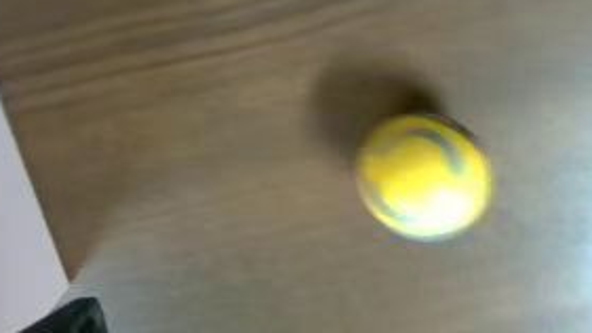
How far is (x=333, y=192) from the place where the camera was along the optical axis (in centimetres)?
35.8

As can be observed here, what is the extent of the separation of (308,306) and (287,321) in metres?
0.015

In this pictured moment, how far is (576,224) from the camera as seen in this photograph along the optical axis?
35.2 cm

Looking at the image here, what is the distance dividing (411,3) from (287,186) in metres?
0.113

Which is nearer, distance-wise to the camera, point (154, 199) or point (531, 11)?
point (531, 11)

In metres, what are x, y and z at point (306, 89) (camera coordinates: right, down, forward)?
(0.006, -0.038, 0.338)

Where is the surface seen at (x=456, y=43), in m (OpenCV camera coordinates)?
(0.078, -0.059, 0.321)

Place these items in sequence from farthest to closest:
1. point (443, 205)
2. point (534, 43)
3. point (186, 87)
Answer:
point (186, 87)
point (534, 43)
point (443, 205)

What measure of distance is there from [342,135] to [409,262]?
81mm

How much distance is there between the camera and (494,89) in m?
0.328

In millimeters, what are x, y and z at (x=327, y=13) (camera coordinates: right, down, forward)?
(16, -73, 322)

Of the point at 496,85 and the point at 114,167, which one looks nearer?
the point at 496,85

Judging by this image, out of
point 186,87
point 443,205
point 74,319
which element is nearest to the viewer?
point 74,319

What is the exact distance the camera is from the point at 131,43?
0.338 meters

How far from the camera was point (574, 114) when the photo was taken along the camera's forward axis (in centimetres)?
32.8

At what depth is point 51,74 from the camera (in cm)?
34.8

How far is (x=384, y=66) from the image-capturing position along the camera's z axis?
32.9cm

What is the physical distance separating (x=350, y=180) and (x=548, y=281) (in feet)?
0.405

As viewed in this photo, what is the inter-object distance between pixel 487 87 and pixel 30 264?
23.8cm

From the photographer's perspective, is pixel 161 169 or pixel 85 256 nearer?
pixel 161 169

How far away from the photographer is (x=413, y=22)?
319mm

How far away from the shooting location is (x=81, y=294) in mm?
395

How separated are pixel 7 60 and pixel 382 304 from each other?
22.7 cm
